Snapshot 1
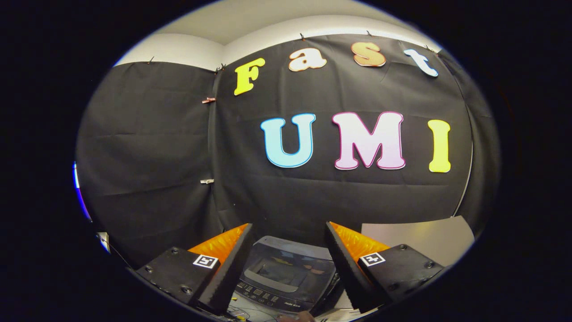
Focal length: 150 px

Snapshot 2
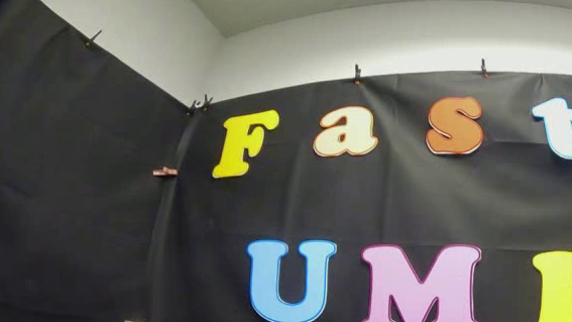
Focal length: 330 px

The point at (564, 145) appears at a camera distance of 804 millimeters.
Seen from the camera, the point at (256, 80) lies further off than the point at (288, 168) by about 944 millimeters.
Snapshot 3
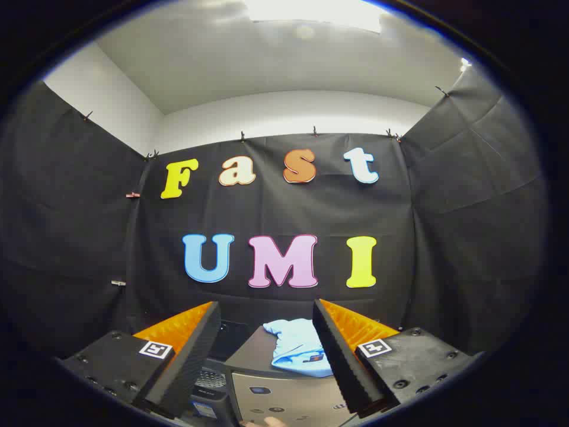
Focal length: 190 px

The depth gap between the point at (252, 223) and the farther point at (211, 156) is 204 millimeters.
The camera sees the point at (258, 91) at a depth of 1970 millimeters.
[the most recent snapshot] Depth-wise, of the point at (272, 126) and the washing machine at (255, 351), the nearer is the washing machine at (255, 351).
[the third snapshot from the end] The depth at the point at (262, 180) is 881 millimeters.
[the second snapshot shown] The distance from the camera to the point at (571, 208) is 705 millimeters.
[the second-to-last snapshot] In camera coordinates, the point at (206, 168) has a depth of 1431 millimeters.
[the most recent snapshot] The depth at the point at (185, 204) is 1120 millimeters.
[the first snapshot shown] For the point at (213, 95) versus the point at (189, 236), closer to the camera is the point at (189, 236).
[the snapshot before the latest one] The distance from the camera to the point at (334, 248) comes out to 993 millimeters.
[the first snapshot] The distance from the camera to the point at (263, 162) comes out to 866 millimeters.
